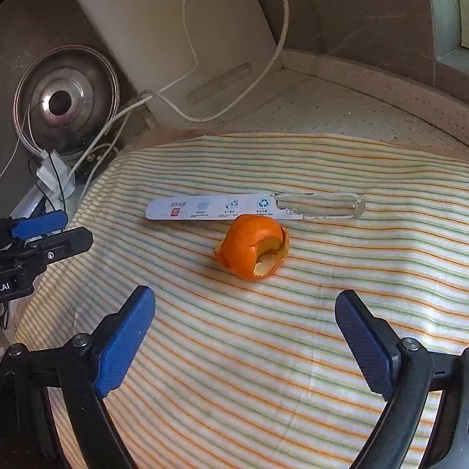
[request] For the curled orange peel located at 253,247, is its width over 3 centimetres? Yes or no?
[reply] yes
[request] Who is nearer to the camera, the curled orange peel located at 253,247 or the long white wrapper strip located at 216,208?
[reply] the curled orange peel
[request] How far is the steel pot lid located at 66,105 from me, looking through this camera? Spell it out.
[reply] forty-six centimetres
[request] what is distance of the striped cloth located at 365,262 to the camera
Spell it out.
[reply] seventeen centimetres
